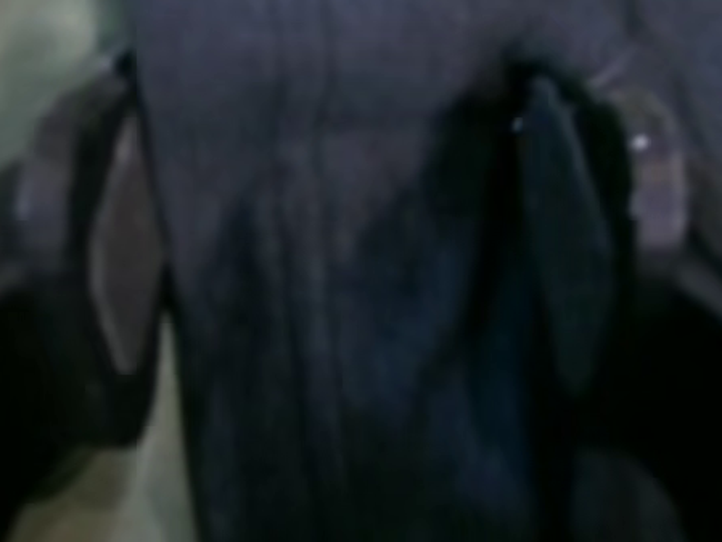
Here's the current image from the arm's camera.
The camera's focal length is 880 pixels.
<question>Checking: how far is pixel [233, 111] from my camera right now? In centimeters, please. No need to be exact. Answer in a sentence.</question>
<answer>The camera sees pixel [233, 111] at a depth of 11 cm.</answer>
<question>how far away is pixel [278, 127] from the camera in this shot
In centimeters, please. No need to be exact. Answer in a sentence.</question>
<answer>Looking through the camera, pixel [278, 127] is about 11 cm away.</answer>
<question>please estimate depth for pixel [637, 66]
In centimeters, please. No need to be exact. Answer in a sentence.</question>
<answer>Along the camera's viewing axis, pixel [637, 66] is 13 cm out.</answer>
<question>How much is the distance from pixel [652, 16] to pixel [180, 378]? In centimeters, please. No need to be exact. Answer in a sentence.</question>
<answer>The distance separating pixel [652, 16] and pixel [180, 378] is roughly 9 cm.</answer>
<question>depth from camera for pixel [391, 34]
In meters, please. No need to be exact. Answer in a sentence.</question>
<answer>Pixel [391, 34] appears at a camera distance of 0.12 m.</answer>
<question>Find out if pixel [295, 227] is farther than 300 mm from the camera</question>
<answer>No.</answer>
